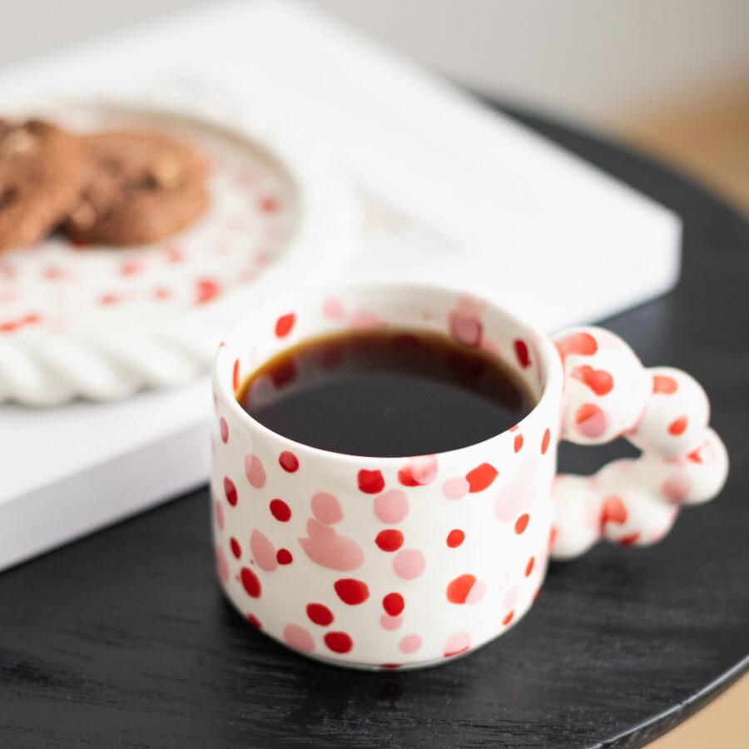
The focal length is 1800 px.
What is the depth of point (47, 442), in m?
0.492
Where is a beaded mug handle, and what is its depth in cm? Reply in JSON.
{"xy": [647, 427], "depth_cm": 45.6}
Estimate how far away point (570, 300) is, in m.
0.571
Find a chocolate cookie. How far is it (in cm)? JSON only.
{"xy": [137, 189], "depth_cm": 58.4}
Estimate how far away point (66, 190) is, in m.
0.570
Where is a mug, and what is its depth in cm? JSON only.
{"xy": [439, 507], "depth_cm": 41.9}
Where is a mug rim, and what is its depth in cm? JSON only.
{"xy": [384, 460], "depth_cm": 41.2}
